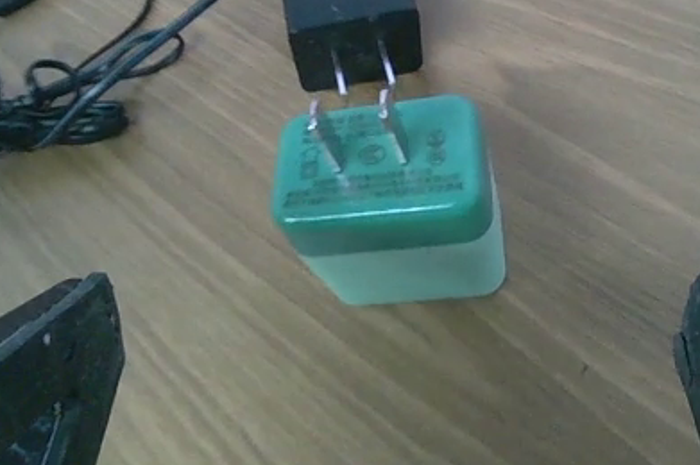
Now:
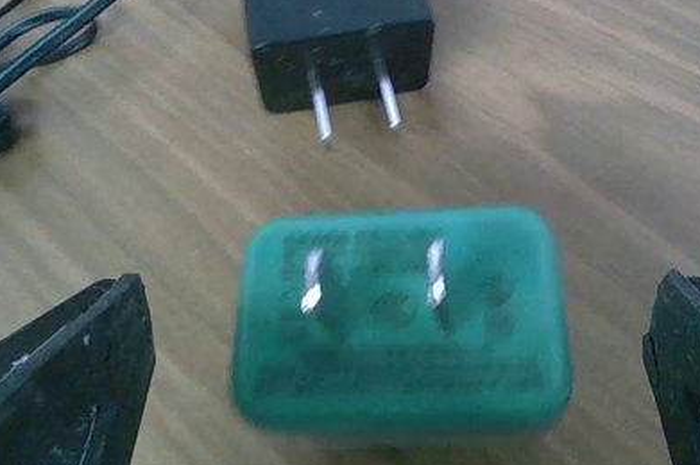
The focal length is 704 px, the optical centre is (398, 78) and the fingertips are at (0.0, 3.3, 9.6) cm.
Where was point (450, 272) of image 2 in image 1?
[405, 129]
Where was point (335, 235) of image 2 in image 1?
[336, 118]
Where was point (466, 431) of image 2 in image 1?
[416, 223]
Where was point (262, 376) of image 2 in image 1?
[288, 198]
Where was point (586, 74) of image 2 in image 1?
[540, 50]
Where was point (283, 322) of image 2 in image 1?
[302, 167]
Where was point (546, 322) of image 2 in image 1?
[467, 153]
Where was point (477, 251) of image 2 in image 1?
[423, 118]
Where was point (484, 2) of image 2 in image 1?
[465, 8]
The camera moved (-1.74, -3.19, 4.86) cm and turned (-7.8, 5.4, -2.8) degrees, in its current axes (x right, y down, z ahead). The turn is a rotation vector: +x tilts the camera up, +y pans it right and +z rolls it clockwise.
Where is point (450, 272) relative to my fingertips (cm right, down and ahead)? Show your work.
Match in image 1: (405, 129)
Lens distortion: small
With the camera's turn undone = (405, 129) rotated by (7.8, -5.4, 2.8) degrees = (338, 32)
Disparity in y = 32 - 272 = -240 px
Pixels from centre = 32 - 78 = -46 px
Depth = (focal length × move down - pixels from centre × move ahead) / disparity = (704 × (-3.19) - (-46) × 4.86) / (-240) = (-2245.76 - (-223.56)) / (-240) = -2022.2 / (-240) = 8.4 cm
Right of the camera = (x - centre x) × depth / focal length = (450 - 398) × 8.4 / 704 = 0.6 cm
Down from the camera = (y - centre y) × depth / focal length = (272 - 78) × 8.4 / 704 = 2.3 cm
Offset = (right, down, depth) - fingertips = (0.6, 2.3, 8.4) - (0.0, 3.3, 9.6) = (0.6, -1.0, -1.2) cm
Between the fingers? maybe
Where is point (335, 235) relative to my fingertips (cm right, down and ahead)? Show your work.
Match in image 1: (336, 118)
Lens distortion: small
With the camera's turn undone = (336, 118) rotated by (7.8, -5.4, 2.8) degrees = (269, 17)
Disparity in y = 17 - 235 = -218 px
Pixels from centre = 17 - 78 = -61 px
Depth = (focal length × move down - pixels from centre × move ahead) / disparity = (704 × (-3.19) - (-61) × 4.86) / (-218) = (-2245.76 - (-296.46)) / (-218) = -1949.3 / (-218) = 8.9 cm
Right of the camera = (x - centre x) × depth / focal length = (335 - 398) × 8.9 / 704 = -0.8 cm
Down from the camera = (y - centre y) × depth / focal length = (235 - 78) × 8.9 / 704 = 2.0 cm
Offset = (right, down, depth) - fingertips = (-0.8, 2.0, 8.9) - (0.0, 3.3, 9.6) = (-0.8, -1.3, -0.7) cm
Between the fingers? maybe
